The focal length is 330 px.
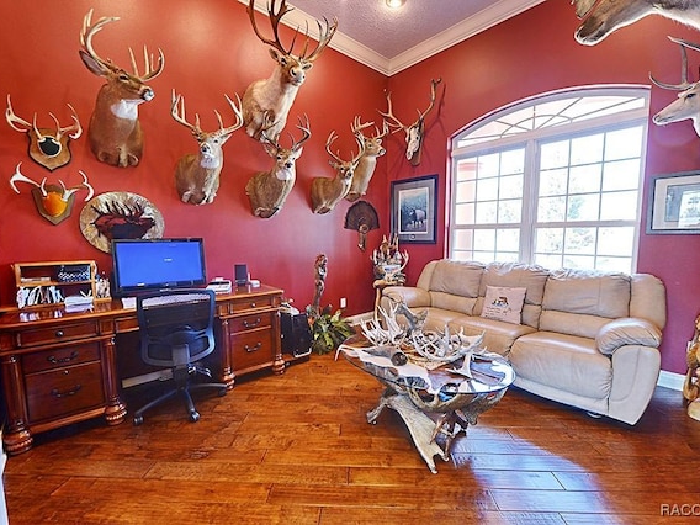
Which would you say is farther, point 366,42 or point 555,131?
point 366,42

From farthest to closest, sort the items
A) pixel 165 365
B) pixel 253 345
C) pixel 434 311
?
pixel 434 311 → pixel 253 345 → pixel 165 365

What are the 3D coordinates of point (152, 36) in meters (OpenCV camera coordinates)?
(-1.68, -1.93, 2.89)

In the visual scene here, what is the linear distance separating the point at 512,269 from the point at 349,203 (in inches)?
85.9

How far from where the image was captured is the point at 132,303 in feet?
8.20

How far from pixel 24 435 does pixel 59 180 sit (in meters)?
1.75

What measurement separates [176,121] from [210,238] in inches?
42.0

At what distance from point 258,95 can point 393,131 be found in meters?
2.03

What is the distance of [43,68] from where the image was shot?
8.07 ft

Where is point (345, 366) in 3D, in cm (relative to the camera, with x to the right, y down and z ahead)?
(-4, 104, 334)

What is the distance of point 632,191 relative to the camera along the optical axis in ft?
9.87

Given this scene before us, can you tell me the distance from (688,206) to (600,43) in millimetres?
1626

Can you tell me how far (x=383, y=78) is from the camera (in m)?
4.78

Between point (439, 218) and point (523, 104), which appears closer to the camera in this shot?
point (523, 104)

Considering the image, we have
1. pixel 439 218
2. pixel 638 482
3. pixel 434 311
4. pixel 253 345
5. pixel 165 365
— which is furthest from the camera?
pixel 439 218

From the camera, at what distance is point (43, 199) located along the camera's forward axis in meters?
2.45

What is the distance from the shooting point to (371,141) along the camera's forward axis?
4073 millimetres

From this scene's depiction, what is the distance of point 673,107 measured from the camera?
7.50 ft

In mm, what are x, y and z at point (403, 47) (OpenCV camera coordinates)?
(707, -2814, 4358)

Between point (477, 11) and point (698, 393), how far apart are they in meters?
4.07

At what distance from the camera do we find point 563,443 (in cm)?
207

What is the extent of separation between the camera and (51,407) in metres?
2.12

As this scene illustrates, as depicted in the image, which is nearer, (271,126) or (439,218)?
(271,126)
